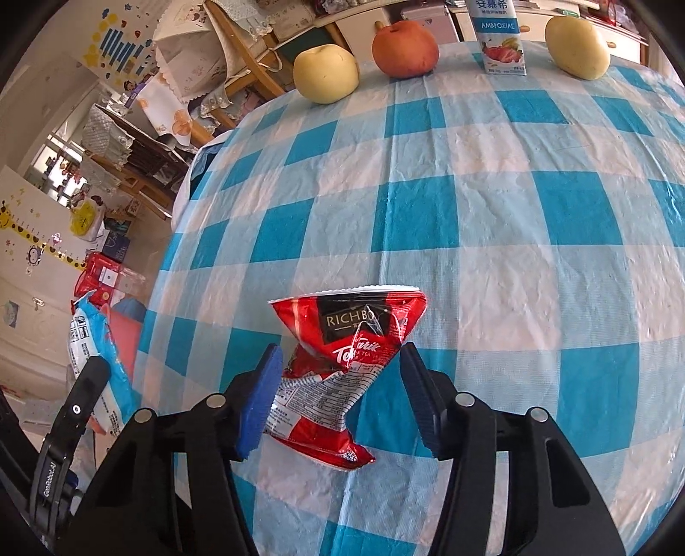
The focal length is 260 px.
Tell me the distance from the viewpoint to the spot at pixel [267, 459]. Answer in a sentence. The photo places the spot at pixel [267, 459] at a depth of 14.0 cm.
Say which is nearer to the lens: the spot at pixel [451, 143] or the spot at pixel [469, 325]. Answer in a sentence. Between the spot at pixel [451, 143] and the spot at pixel [469, 325], the lens is nearest to the spot at pixel [469, 325].
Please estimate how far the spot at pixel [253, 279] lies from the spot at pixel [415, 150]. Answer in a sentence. The distance from the spot at pixel [253, 279] to the spot at pixel [415, 150] is 16.4 cm.
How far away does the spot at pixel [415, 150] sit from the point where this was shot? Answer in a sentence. As far as I can tell, the spot at pixel [415, 150] is 18.0 cm from the camera.
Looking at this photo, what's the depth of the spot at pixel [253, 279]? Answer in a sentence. From where the picture was taken, the spot at pixel [253, 279] is about 20.6 cm away.
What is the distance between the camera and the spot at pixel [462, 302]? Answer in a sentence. The distance from the camera to the spot at pixel [462, 302] is 12.7 cm.
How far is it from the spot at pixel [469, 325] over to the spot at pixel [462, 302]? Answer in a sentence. Measured point to point, the spot at pixel [469, 325] and the spot at pixel [462, 302] are 1.3 cm apart.
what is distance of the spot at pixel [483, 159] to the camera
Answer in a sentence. In camera coordinates, the spot at pixel [483, 159] has a depth of 14.9 cm.
